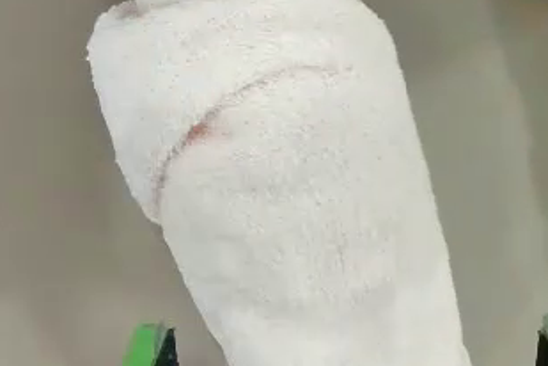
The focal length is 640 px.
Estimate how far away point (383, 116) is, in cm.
14.9
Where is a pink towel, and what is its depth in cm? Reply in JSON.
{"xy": [288, 254], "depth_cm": 14.5}
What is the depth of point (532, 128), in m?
0.259
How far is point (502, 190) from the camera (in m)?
0.257
